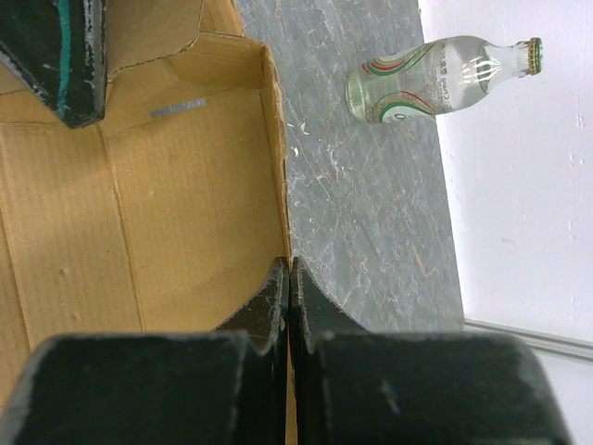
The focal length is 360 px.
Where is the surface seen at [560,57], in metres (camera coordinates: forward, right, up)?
(0.470, 0.348, 0.218)

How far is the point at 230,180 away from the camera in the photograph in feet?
0.613

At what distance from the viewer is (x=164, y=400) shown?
0.030m

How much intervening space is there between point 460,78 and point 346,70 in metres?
0.119

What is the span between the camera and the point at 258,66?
0.153 m

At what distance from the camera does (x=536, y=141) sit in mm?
533

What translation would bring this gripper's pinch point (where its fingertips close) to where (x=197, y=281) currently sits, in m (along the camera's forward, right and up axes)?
(0.048, -0.051, -0.013)

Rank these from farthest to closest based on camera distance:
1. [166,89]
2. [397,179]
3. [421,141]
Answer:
1. [421,141]
2. [397,179]
3. [166,89]

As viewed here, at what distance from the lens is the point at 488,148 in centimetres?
57.9

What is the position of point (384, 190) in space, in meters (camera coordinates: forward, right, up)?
(0.447, 0.110, 0.040)

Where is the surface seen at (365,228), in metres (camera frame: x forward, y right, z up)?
(0.416, 0.081, -0.006)

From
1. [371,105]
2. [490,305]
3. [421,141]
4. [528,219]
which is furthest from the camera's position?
[490,305]

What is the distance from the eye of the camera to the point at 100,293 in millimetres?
193

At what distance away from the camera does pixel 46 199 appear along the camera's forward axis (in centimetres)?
17.6

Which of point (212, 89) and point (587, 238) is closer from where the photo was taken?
point (212, 89)

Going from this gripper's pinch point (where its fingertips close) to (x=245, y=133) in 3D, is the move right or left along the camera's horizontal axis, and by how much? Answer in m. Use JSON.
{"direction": "left", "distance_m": 0.023}

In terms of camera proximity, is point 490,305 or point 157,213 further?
point 490,305

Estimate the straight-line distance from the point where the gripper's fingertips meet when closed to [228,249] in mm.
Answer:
53

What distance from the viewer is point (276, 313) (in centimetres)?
8.9

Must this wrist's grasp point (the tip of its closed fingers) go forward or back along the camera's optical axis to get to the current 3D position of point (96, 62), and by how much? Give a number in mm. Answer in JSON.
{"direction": "back", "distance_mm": 46}

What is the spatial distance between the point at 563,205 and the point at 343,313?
2.027 ft

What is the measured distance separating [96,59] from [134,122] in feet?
0.291

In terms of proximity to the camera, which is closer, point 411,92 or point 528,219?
point 411,92

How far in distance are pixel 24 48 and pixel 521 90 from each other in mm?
592

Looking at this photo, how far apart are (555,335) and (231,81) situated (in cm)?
76.9

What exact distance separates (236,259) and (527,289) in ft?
2.172

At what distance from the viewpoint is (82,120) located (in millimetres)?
115
